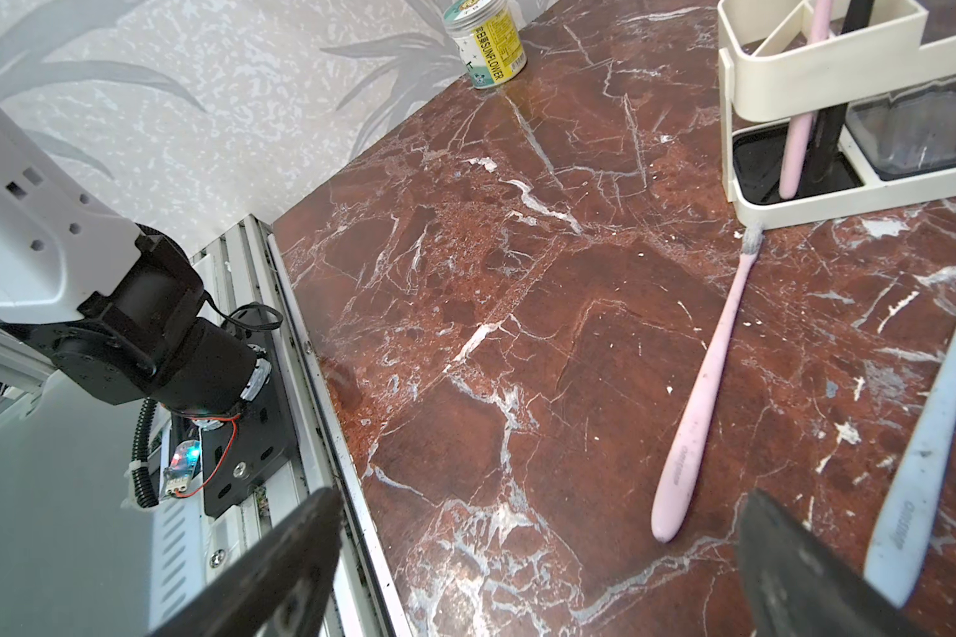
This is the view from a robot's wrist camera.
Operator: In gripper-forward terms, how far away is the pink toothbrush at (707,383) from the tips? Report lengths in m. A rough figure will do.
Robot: 0.11 m or so.
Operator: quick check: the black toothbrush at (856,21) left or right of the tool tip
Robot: From what I can see, right.
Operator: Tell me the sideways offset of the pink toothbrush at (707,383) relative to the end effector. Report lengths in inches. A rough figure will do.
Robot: Should be 4 in right.
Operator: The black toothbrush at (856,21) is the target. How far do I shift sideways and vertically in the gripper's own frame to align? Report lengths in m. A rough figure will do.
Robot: It's 0.16 m right and 0.10 m up.
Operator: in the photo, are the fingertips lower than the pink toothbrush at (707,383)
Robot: Yes.
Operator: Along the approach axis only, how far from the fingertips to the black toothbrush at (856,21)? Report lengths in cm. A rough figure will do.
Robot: About 18 cm, forward only.
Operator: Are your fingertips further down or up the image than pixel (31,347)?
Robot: In the image, the fingertips appear further down.
